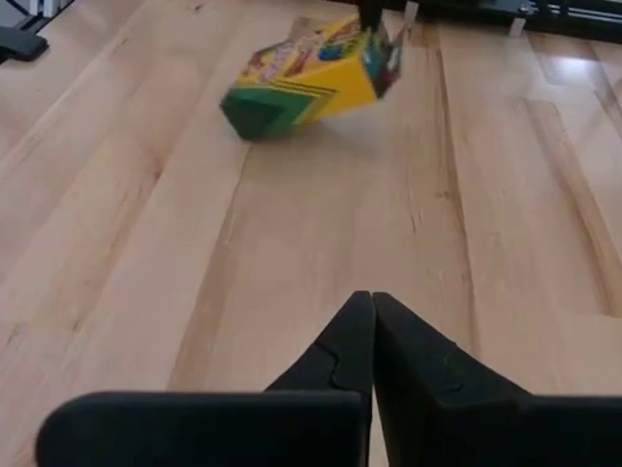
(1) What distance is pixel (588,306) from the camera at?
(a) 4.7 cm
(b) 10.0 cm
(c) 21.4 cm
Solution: c
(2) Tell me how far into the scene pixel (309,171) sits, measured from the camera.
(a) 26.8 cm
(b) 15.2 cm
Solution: a
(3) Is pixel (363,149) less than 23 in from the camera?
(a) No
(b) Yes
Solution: b
